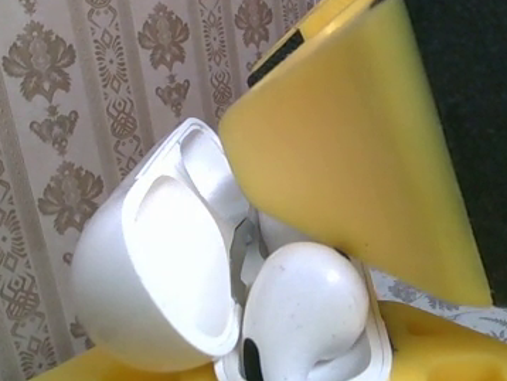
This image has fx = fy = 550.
- What width must the gripper clear to close on the white earbud located at x=306, y=306? Reply in plain English.
- The width across the white earbud located at x=306, y=306 works out to 1.4 cm.
